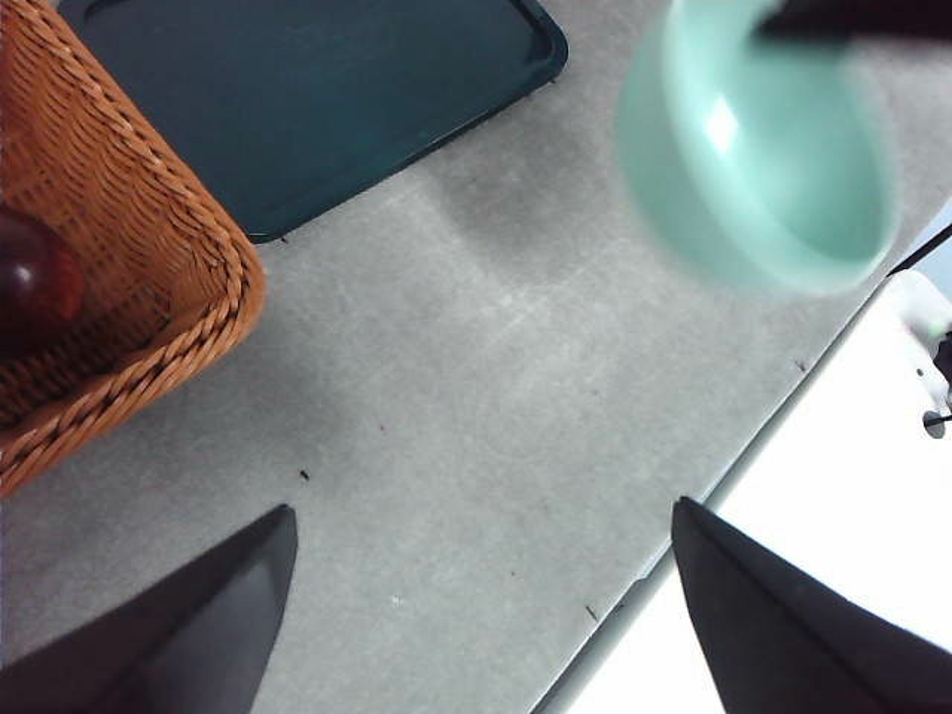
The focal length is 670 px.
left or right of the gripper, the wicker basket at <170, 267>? left
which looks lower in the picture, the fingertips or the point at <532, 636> the point at <532, 636>
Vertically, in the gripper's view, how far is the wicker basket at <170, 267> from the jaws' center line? up: 0.4 cm
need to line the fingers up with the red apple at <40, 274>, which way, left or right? left
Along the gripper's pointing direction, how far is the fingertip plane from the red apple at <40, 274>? 13.9 cm
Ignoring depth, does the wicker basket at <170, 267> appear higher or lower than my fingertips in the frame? higher
